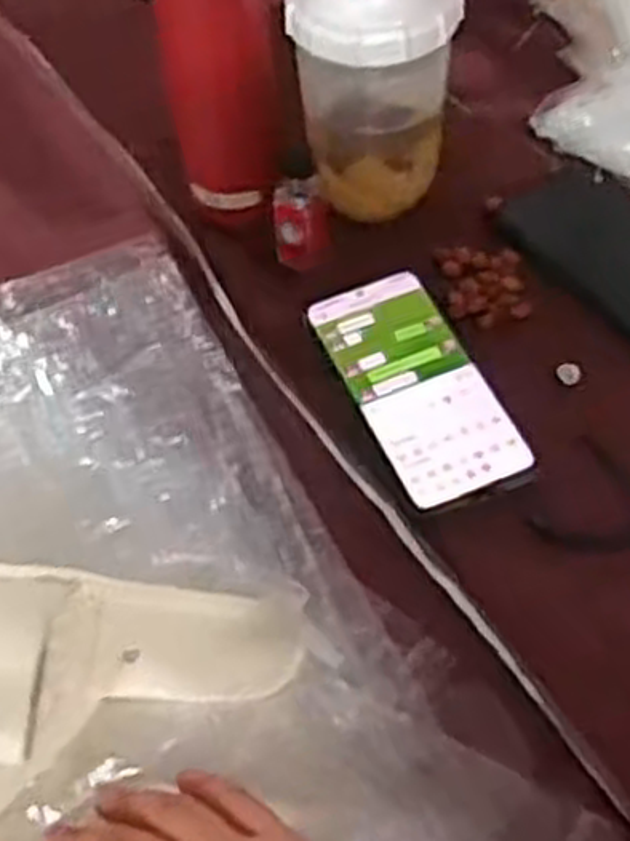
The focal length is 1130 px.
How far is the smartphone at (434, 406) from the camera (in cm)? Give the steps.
Edge pixels: (358, 286), (480, 492)
True size across the line of sight ≈ 13.7 cm
Size in pixels = sqrt((480 - 358)^2 + (492 - 286)^2) = 239 px
Depth = focal length * true size / size in pixels = 1130 * 13.7 / 239 = 64.8 cm
